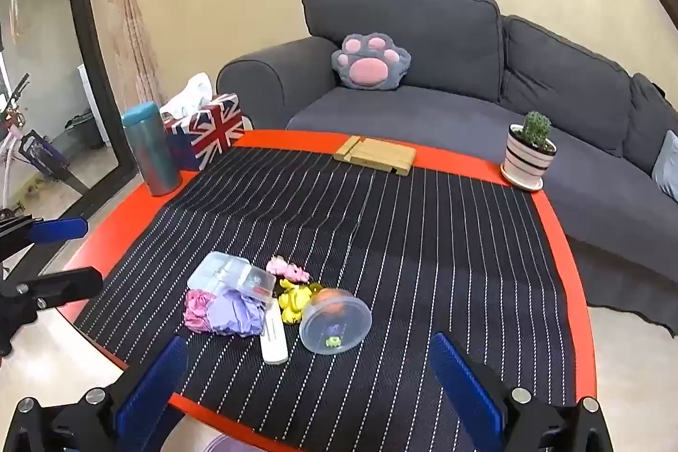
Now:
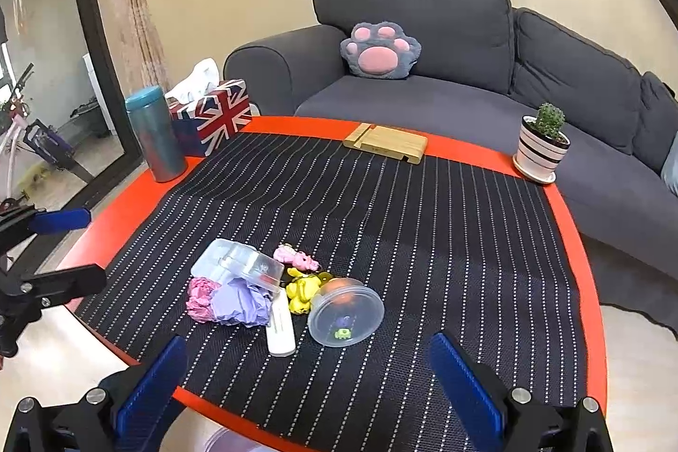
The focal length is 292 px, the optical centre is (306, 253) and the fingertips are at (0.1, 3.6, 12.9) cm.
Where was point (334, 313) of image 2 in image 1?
[324, 322]
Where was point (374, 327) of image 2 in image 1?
[363, 335]
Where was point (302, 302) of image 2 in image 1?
[293, 312]
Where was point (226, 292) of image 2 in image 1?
[221, 303]
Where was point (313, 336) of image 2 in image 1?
[304, 344]
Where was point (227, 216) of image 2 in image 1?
[221, 229]
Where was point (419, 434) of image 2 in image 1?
[408, 436]
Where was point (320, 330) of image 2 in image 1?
[311, 338]
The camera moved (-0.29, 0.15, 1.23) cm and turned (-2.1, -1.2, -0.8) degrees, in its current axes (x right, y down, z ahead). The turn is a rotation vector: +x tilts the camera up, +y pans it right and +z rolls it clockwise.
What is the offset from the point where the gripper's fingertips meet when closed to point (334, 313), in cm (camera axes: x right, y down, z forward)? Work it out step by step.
Match in image 1: (324, 322)
Lens distortion: small
Without the rotation = (324, 322) rotated by (2.1, 1.2, 0.8) degrees = (329, 311)
Shift in x = 329 − 334 = -5 px, too small to triangulate
Estimated depth ≈ 21.3 cm
Right of the camera = (x − centre x) × depth / focal length = (334 − 306) × 21.3 / 292 = 2.0 cm
Down from the camera = (y − centre y) × depth / focal length = (313 − 253) × 21.3 / 292 = 4.4 cm
Offset = (right, down, depth) − fingertips = (2.0, 4.4, 21.3) − (0.1, 3.6, 12.9) = (1.9, 0.8, 8.4) cm
Would the fingertips close on that exact spot? no
